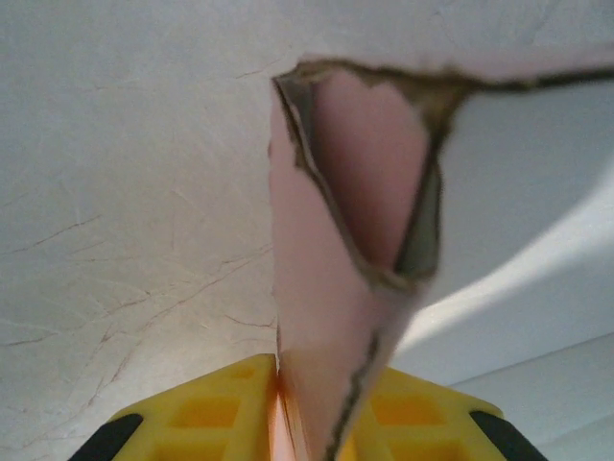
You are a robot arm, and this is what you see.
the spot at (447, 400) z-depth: 67 millimeters
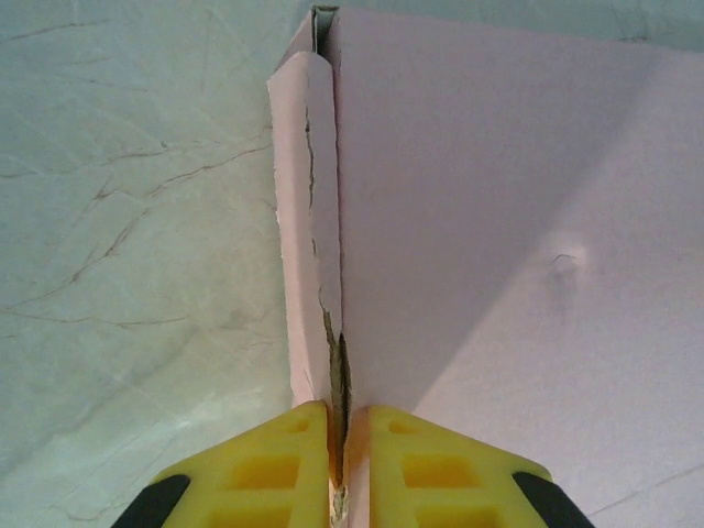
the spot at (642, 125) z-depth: 116 millimeters
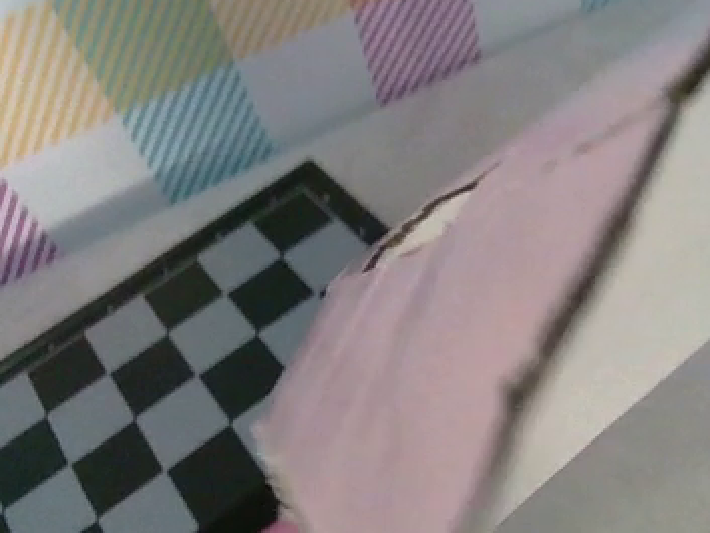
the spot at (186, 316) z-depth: 458 millimeters
